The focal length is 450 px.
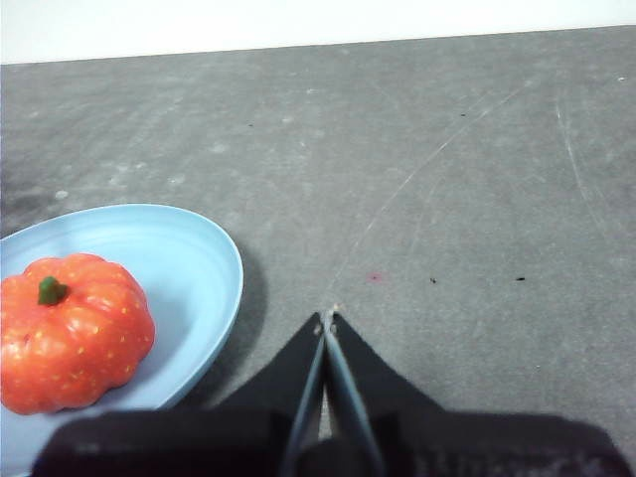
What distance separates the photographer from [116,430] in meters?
0.053

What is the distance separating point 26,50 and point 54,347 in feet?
2.484

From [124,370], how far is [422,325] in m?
0.158

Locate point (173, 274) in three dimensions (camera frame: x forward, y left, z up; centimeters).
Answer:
(30.1, 10.2, -2.5)

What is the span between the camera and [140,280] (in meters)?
0.300

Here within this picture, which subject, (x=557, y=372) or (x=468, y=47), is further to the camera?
(x=468, y=47)

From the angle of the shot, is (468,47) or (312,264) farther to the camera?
(468,47)

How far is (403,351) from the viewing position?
243 millimetres

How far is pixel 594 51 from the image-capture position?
0.579m

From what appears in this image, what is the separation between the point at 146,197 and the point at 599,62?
0.542 metres

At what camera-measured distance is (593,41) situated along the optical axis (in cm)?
61.2

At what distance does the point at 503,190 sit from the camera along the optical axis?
35.1 cm

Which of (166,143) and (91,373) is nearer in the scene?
(91,373)

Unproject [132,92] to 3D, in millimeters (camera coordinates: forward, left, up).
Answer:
(591, 254, 190)

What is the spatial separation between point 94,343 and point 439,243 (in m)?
0.215

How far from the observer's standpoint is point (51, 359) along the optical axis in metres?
0.195

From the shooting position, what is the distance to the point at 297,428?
79 millimetres
